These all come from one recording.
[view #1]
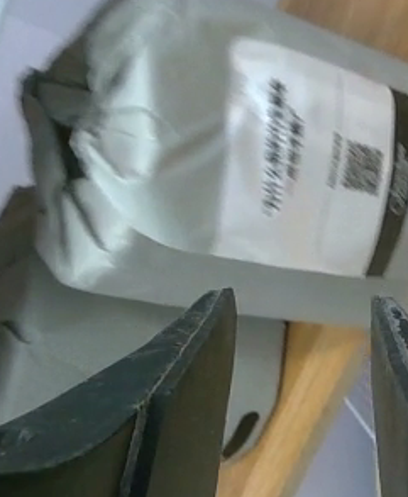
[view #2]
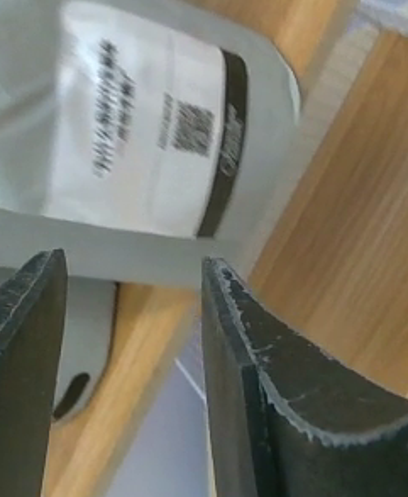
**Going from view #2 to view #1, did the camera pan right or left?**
Left

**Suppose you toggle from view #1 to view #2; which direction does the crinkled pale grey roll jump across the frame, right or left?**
Left

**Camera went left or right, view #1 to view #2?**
Right

